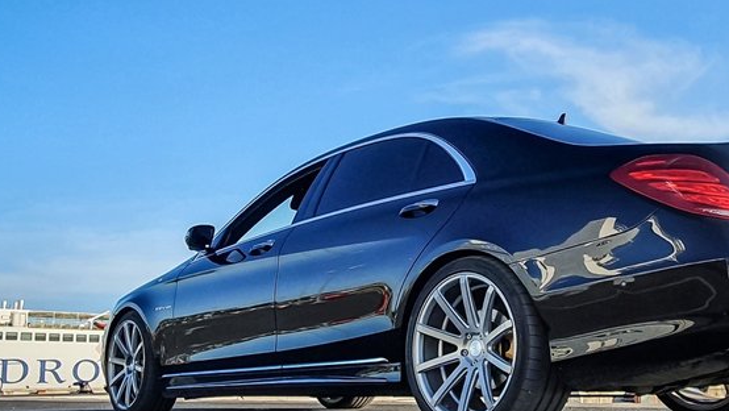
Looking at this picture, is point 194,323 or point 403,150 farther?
point 194,323

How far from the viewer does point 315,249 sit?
508 cm

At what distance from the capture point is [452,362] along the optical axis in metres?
4.15

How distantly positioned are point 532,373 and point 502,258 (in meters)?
0.49

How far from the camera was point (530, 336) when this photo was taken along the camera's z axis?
12.3ft

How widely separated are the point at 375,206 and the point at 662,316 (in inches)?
70.8

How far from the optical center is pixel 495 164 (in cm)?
424

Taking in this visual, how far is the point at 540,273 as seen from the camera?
3.78 meters

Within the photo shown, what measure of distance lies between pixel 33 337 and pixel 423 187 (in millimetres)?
48838

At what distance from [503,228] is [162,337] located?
10.3 ft

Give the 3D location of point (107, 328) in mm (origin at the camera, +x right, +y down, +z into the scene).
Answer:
(-1844, 889, 7051)

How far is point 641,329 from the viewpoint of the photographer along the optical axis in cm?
347

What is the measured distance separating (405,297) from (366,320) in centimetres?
30

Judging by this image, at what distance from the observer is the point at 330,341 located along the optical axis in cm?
480

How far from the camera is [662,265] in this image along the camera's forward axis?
344 centimetres

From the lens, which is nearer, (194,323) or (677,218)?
(677,218)

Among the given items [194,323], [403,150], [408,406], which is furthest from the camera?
[408,406]

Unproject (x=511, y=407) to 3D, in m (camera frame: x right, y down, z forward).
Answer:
(0.59, 0.81, 3.78)

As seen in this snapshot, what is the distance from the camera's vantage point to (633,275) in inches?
138

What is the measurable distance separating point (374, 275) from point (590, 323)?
1.28m

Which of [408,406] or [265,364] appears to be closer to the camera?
[265,364]

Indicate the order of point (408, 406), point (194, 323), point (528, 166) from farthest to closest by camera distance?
point (408, 406)
point (194, 323)
point (528, 166)

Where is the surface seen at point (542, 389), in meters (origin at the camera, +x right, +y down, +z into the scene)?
(0.71, 0.74, 3.76)
